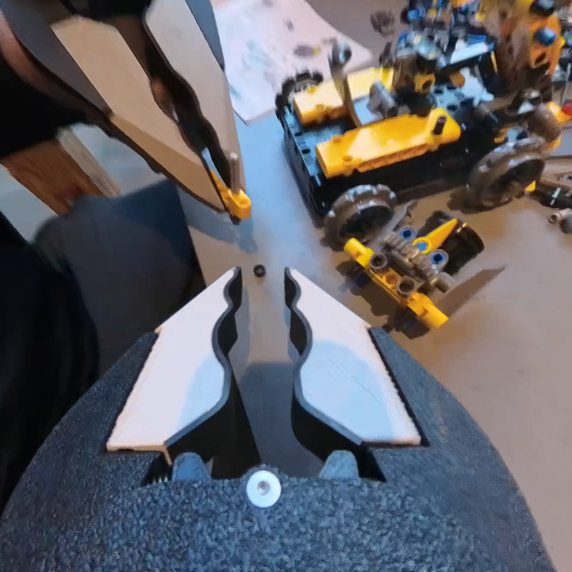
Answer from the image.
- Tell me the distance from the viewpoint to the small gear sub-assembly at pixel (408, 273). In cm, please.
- 12.5 cm
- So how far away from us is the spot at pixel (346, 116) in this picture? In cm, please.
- 19.1 cm
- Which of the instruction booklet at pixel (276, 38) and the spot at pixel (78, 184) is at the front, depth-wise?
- the instruction booklet at pixel (276, 38)
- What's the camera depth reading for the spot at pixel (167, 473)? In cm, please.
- 6.0 cm
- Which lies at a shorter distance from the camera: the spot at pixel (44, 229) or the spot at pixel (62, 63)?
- the spot at pixel (62, 63)
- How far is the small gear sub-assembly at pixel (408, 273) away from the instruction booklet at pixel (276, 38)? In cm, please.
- 29.2 cm
